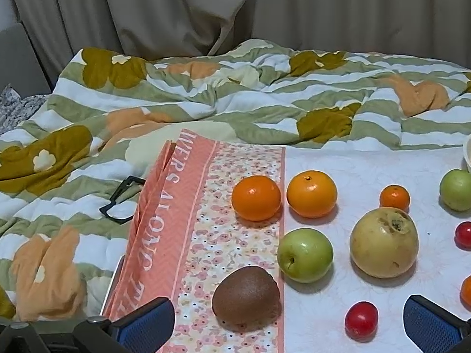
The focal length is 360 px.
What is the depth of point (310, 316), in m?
0.335
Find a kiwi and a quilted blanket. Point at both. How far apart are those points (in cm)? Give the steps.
Kiwi: pixel (247, 296), depth ~ 31.5 cm
Quilted blanket: pixel (13, 238), depth ~ 67.4 cm
Gap in the image plane ~ 62.6 cm
Depth gap = 67.4 - 31.5 = 35.9 cm
Distance = sqrt(gap in the image plane**2 + depth gap**2) = sqrt(62.6**2 + 35.9**2) = 72.2 cm
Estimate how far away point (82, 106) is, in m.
0.979
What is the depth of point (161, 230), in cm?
42.3
